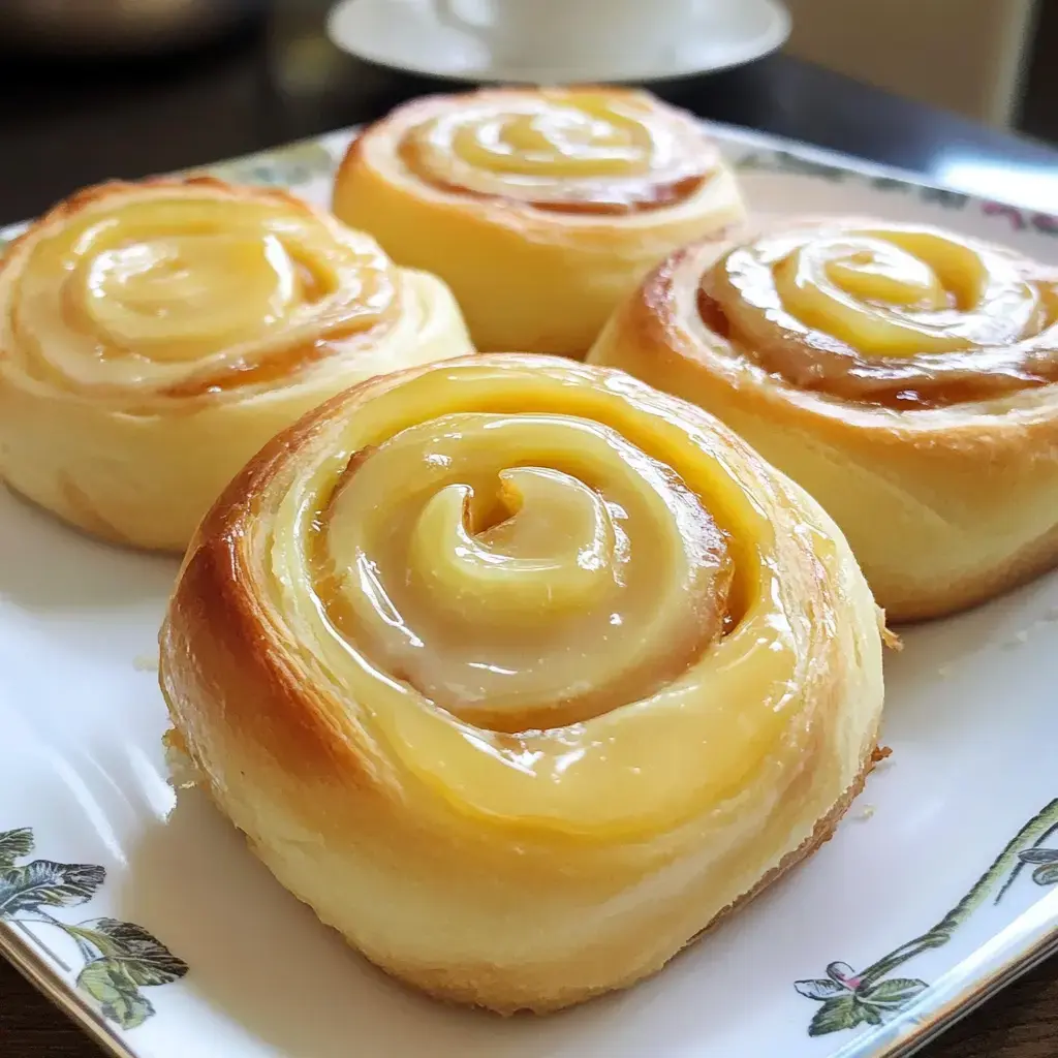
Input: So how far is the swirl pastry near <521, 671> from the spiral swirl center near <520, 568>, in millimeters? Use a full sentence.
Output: The real-world distance between the swirl pastry near <521, 671> and the spiral swirl center near <520, 568> is approximately 15mm.
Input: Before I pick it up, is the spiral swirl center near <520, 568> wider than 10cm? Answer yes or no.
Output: No.
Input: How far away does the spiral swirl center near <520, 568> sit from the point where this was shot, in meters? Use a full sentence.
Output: From the lens, the spiral swirl center near <520, 568> is about 0.234m away.
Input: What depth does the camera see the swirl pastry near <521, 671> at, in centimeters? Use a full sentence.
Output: The camera sees the swirl pastry near <521, 671> at a depth of 22.6cm.
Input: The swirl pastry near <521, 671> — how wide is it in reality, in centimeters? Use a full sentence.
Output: Side to side, the width of the swirl pastry near <521, 671> is about 9.0cm.
